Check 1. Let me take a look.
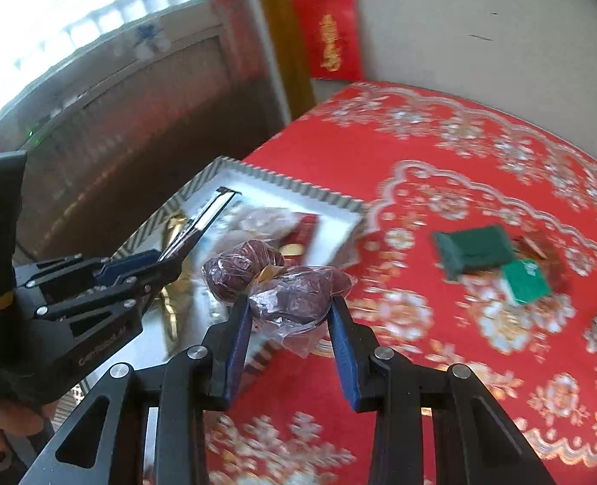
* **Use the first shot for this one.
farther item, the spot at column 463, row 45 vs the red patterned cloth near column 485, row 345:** the spot at column 463, row 45
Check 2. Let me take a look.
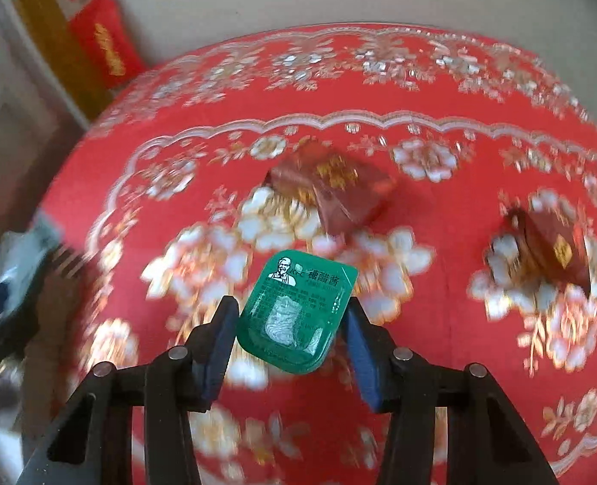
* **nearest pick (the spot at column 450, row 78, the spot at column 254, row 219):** the spot at column 254, row 219
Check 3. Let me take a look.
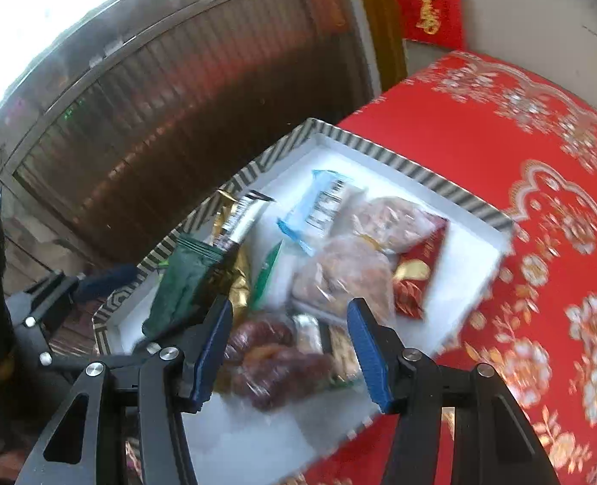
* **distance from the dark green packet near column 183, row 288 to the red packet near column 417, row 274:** 0.172m
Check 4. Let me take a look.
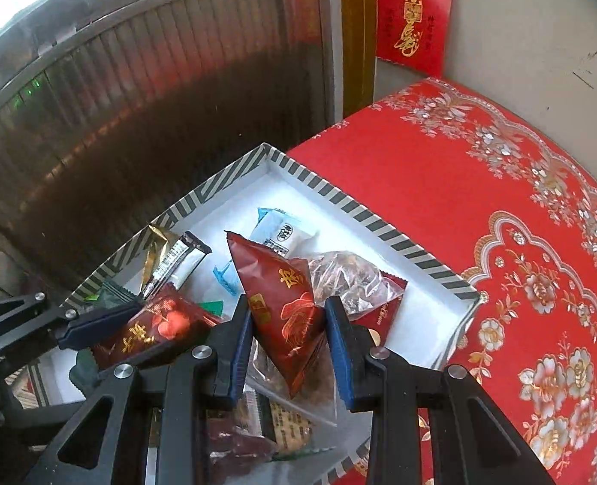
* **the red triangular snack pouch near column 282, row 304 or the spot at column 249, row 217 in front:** the red triangular snack pouch near column 282, row 304
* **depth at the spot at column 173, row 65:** 0.299m
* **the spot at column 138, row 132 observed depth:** 0.330m
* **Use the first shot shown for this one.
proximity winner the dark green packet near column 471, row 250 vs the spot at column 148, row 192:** the dark green packet near column 471, row 250
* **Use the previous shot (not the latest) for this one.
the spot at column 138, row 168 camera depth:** 0.375m
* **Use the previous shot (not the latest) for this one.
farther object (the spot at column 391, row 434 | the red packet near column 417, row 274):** the red packet near column 417, row 274
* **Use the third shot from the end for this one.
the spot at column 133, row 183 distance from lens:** 0.214m
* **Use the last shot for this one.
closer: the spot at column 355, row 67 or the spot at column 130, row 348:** the spot at column 130, row 348
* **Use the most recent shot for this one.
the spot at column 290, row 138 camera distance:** 0.586m
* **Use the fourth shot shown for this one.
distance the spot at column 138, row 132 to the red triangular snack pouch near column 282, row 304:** 0.385m
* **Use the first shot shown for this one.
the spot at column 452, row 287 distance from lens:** 0.212m
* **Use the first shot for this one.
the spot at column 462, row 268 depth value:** 0.211m
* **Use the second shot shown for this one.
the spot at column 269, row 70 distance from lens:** 0.271m
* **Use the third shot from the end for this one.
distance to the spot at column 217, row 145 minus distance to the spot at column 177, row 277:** 0.055m
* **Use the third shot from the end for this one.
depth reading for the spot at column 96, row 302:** 0.157m
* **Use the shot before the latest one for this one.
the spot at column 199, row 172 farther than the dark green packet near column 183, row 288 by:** 0.272m
